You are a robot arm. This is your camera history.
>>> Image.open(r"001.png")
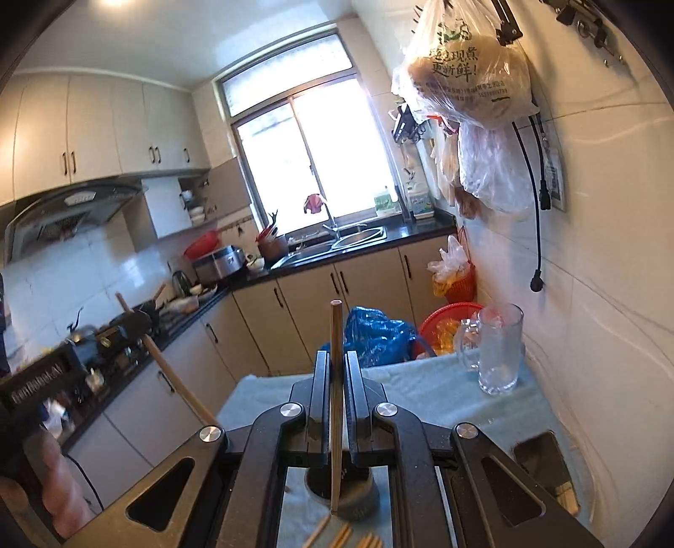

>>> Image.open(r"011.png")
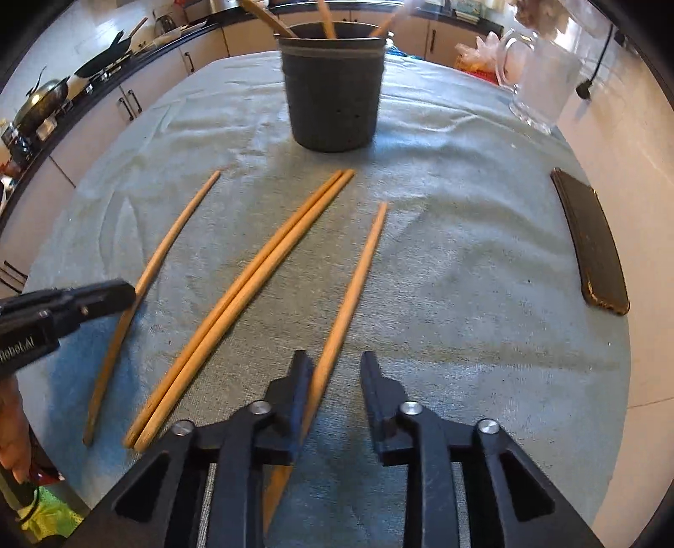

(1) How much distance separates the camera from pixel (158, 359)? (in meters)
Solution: 0.13
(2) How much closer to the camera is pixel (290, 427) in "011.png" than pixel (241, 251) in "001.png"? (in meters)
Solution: 1.86
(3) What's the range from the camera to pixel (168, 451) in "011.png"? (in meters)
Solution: 0.05
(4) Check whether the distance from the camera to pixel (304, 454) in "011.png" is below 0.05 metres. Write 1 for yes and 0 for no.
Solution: 0
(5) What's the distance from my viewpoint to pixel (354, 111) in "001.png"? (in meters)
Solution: 1.63
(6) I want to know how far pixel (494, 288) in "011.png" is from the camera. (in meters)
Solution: 0.14
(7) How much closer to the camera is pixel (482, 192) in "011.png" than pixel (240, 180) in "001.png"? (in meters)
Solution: 1.70
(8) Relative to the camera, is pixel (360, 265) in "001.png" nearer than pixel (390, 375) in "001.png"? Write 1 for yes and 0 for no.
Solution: 0
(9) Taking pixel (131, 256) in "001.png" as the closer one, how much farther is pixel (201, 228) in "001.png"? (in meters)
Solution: 0.72
